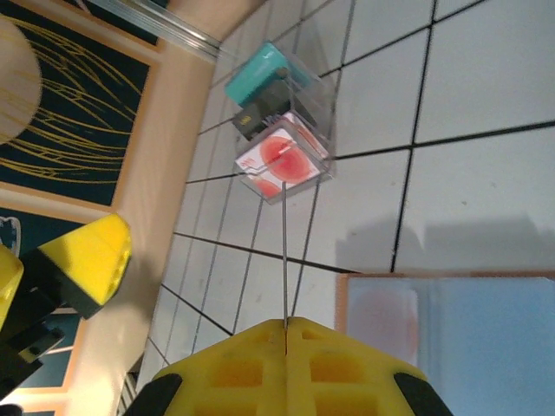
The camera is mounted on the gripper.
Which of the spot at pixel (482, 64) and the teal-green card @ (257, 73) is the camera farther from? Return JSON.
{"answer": "teal-green card @ (257, 73)"}

